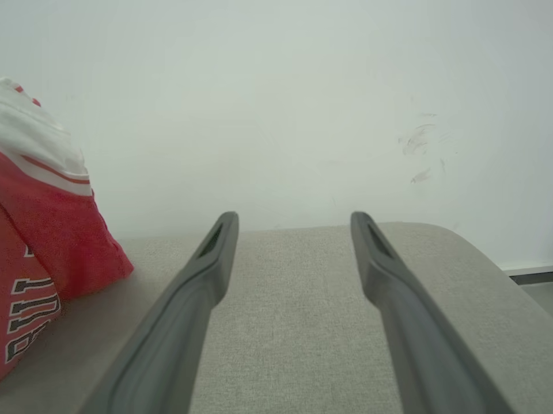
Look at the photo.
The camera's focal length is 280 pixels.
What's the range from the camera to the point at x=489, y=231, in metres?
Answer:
approx. 0.714 m
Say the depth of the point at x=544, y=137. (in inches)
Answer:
approx. 24.1 in
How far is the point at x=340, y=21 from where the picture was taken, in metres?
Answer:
approx. 0.527 m
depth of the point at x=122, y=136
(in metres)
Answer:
approx. 0.617 m
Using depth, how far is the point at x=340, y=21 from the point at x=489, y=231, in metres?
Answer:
approx. 0.648 m
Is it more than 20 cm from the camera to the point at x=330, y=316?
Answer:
yes
